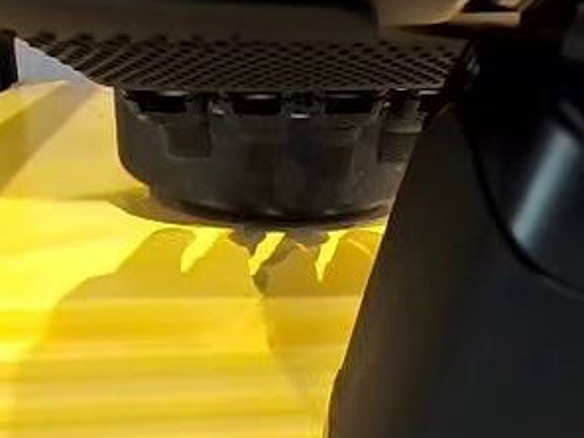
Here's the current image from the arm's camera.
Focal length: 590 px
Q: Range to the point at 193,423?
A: Around 0.134 m
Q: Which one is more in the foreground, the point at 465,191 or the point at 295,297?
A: The point at 465,191
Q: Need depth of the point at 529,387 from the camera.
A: Around 0.064 m
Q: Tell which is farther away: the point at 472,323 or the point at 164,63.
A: The point at 164,63
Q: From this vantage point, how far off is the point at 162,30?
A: Around 0.073 m
